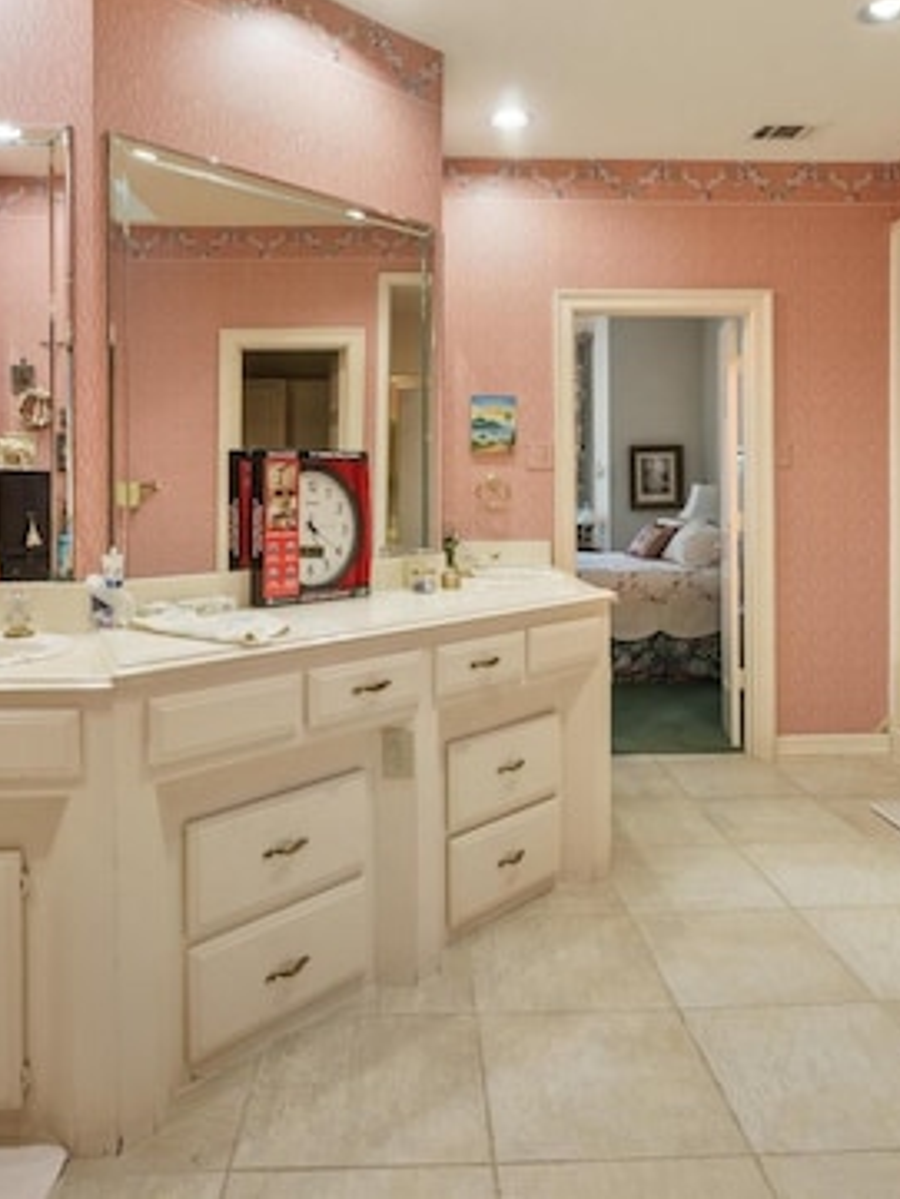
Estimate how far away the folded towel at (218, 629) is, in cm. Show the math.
Edges: (132, 615), (289, 633)
Actual size ≈ 32.9 cm
Apparent size = √((289 - 132)² + (633 - 615)²) = 158 px
Focal length ≈ 920 px
Depth = focal length × actual size / apparent size = 920 × 32.9 / 158 = 191.6 cm
